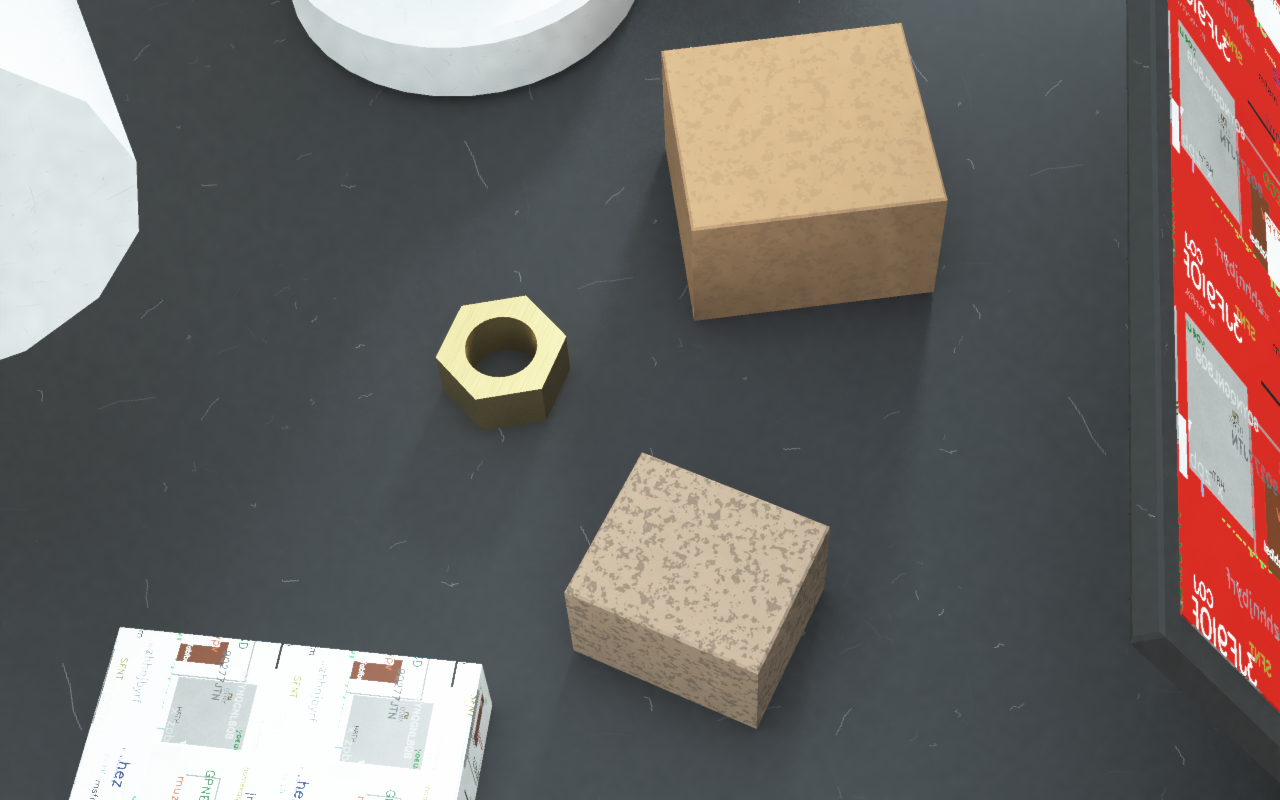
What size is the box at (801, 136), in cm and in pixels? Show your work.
Actual size ≈ 9.4 cm
Edges: (789, 36), (822, 304)
Size in the image = √((822 − 789)² + (304 − 36)²) = 270 px
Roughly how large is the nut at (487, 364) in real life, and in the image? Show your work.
Actual size ≈ 4.4 cm
Edges: (439, 373), (567, 352)
Size in the image = √((567 − 439)² + (373 − 352)²) = 130 px
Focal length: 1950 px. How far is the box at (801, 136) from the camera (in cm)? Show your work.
Depth = focal length × actual size / size in the image = 1950 × 9.4 / 270 = 67.9 cm
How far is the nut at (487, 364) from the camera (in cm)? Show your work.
Depth = focal length × actual size / size in the image = 1950 × 4.4 / 130 = 66.0 cm
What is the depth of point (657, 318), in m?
0.685
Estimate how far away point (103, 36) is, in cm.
76.7
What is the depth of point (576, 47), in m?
0.739
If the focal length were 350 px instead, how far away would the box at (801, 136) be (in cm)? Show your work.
Depth = focal length × actual size / size in the image = 350 × 9.4 / 270 = 12.2 cm
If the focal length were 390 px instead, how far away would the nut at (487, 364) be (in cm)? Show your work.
Depth = focal length × actual size / size in the image = 390 × 4.4 / 130 = 13.2 cm
